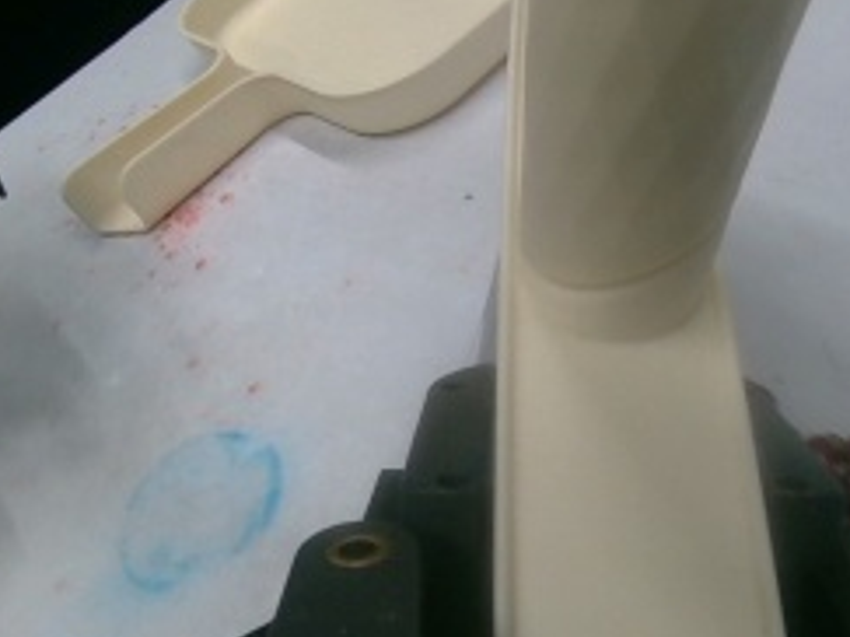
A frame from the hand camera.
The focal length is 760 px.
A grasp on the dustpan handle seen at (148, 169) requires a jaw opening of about 30 millimeters.
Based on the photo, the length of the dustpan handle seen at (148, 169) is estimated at 84 millimeters.
